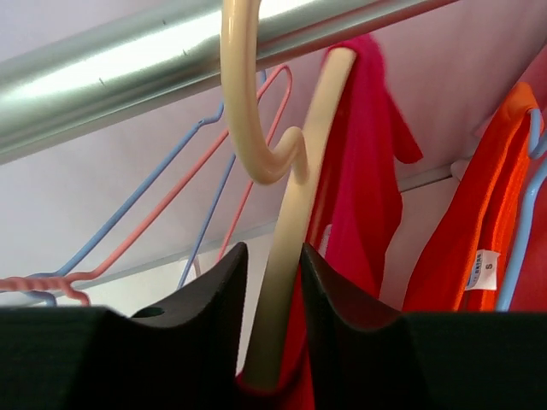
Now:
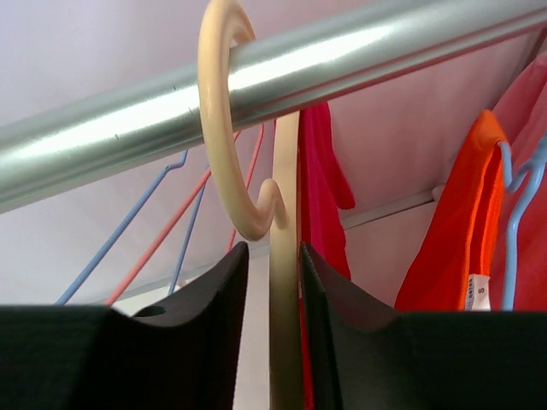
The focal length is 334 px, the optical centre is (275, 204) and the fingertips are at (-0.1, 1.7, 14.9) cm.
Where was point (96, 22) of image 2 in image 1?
out of view
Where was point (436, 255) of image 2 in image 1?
[453, 232]
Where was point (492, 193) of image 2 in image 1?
[515, 166]
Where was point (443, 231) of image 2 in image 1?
[462, 205]
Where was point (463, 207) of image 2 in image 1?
[484, 180]
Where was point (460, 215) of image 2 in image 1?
[479, 189]
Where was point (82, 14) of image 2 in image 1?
out of view
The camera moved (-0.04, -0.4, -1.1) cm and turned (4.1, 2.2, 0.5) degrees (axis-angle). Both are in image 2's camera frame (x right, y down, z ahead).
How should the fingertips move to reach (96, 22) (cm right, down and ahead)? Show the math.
Match in image 1: out of view, so can't triangulate
Depth by eye ≈ 25.3 cm
Right of the camera ≈ -13.7 cm
Down from the camera ≈ -13.9 cm
From the fingertips = (right, down, depth) − fingertips = (-13.7, -13.9, 25.3) − (-0.1, 1.7, 14.9) = (-13.6, -15.6, 10.4) cm
Is that point where the fingertips would close? no
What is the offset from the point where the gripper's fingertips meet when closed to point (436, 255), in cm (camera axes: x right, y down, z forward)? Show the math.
Match in image 1: (453, 232)
Lens distortion: small
Corrected for the turn = (453, 232) rotated by (-4.1, -2.2, -0.5) degrees = (439, 254)
Shift in x = 439 − 436 = 3 px, too small to triangulate
Depth by eye ≈ 24.9 cm
Right of the camera ≈ 12.2 cm
Down from the camera ≈ 3.9 cm
From the fingertips = (right, down, depth) − fingertips = (12.2, 3.9, 24.9) − (-0.1, 1.7, 14.9) = (12.3, 2.2, 10.0) cm
Is that point where the fingertips would close? no
